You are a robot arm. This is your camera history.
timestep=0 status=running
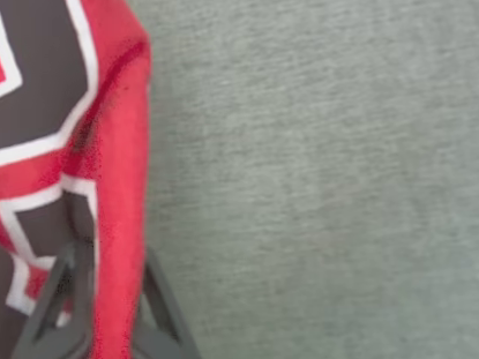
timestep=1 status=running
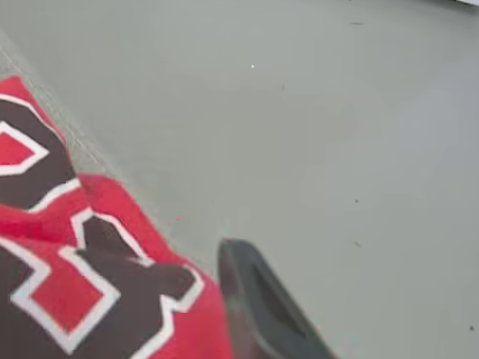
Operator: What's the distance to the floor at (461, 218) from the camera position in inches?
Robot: Approx. 26.1 inches
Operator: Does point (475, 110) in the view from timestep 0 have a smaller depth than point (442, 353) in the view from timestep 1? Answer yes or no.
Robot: Yes
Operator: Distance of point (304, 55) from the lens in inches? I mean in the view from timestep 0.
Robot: Approx. 6.5 inches
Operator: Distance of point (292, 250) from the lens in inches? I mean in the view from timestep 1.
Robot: Approx. 21.9 inches
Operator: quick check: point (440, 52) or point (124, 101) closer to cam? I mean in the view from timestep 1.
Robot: Point (124, 101)
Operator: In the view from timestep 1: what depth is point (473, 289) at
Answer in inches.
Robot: Approx. 24.5 inches
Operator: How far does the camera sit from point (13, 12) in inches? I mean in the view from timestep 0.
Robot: Approx. 3.7 inches
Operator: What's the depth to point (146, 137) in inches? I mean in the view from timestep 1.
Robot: Approx. 21.9 inches
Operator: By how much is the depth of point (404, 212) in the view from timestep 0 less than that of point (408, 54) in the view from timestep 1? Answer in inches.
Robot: 23.6 inches
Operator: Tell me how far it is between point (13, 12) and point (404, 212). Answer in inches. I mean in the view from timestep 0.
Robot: Approx. 4.4 inches
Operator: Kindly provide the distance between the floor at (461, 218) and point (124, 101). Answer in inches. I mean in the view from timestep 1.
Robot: Approx. 14.9 inches
